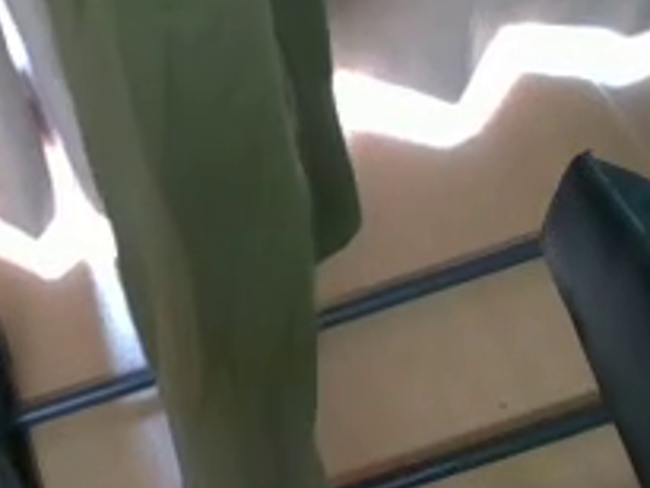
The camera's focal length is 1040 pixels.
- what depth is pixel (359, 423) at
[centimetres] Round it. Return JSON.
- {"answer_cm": 92}
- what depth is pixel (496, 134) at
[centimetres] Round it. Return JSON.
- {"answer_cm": 109}
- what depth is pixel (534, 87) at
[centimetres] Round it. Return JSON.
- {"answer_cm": 112}
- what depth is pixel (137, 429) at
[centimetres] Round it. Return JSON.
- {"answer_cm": 92}
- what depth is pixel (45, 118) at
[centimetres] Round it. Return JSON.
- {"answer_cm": 92}
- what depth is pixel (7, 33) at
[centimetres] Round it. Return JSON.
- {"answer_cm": 82}
